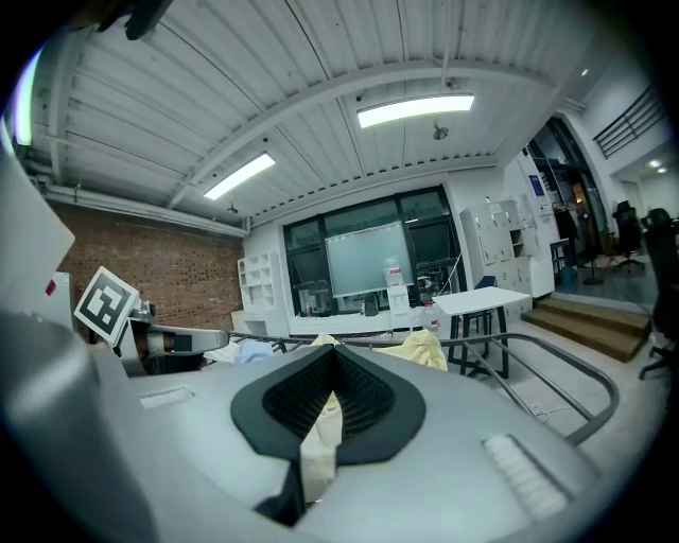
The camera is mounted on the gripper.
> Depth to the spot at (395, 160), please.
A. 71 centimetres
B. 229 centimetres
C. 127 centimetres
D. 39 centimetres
B.
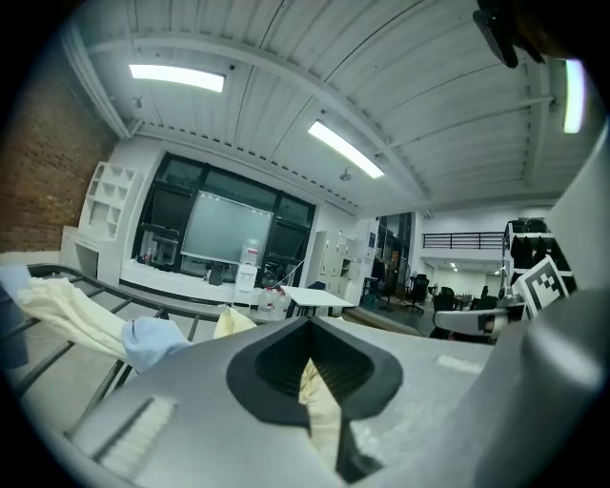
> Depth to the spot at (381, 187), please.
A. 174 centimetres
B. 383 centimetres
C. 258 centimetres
C.
